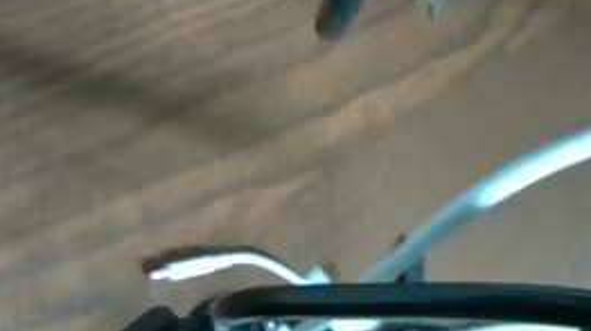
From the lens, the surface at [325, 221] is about 0.326 meters away.
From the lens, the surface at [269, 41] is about 0.328 meters away.
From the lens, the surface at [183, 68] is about 0.308 meters away.
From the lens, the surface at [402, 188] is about 0.347 meters away.
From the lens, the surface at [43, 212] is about 0.275 meters away.
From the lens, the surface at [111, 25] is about 0.297 meters away.
